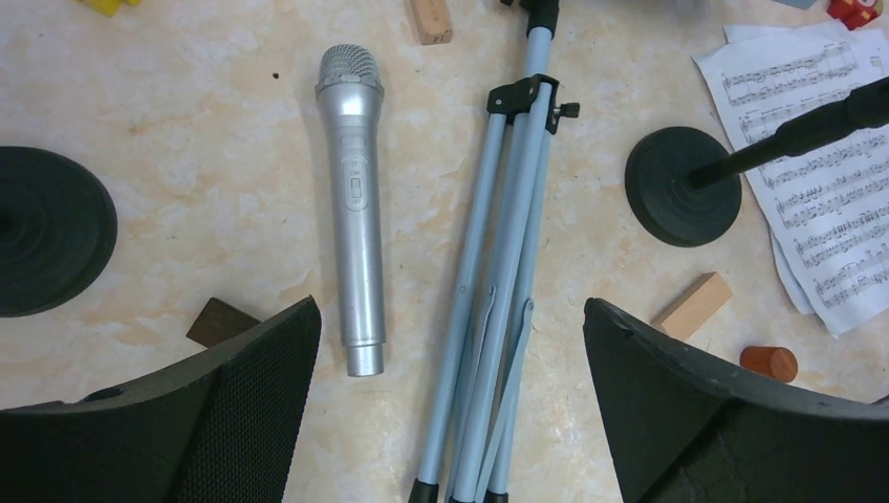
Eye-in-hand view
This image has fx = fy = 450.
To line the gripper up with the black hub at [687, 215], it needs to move 201mm right.
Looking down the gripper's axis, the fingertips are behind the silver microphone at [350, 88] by 205mm.
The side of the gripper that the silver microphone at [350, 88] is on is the left.
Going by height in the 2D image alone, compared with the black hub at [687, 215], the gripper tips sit lower.
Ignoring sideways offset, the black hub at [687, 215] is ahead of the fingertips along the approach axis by 192mm.
